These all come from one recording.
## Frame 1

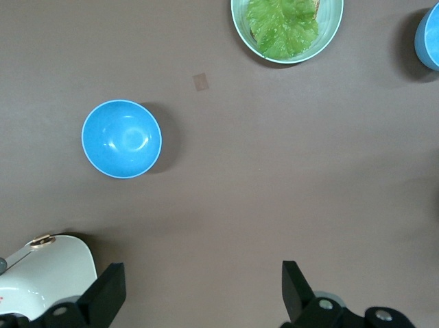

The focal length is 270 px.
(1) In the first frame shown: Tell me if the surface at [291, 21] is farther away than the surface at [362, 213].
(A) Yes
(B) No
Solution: (B) No
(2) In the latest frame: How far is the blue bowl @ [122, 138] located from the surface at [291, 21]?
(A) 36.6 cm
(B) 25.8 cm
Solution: (A) 36.6 cm
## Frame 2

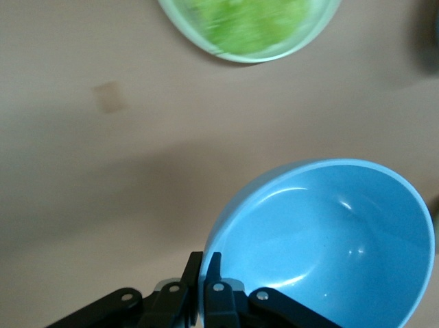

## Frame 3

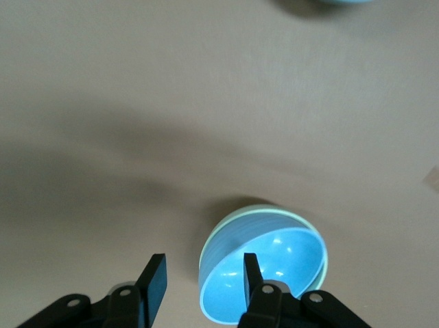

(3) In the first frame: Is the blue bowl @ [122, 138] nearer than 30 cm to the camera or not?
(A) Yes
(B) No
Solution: (B) No
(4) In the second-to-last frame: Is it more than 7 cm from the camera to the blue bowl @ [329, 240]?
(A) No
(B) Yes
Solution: (B) Yes
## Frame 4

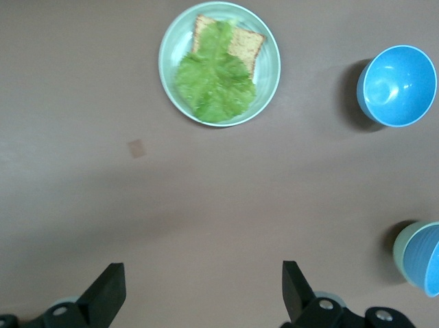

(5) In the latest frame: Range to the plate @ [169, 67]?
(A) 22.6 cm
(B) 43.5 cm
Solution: (B) 43.5 cm
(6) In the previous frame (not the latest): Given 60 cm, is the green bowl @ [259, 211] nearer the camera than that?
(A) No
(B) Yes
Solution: (B) Yes
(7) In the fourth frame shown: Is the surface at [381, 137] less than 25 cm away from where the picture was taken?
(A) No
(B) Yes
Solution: (A) No
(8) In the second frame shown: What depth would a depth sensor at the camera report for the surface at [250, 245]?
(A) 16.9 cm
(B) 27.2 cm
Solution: (A) 16.9 cm
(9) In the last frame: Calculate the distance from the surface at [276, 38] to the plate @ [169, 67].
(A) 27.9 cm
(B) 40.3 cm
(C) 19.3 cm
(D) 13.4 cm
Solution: (C) 19.3 cm
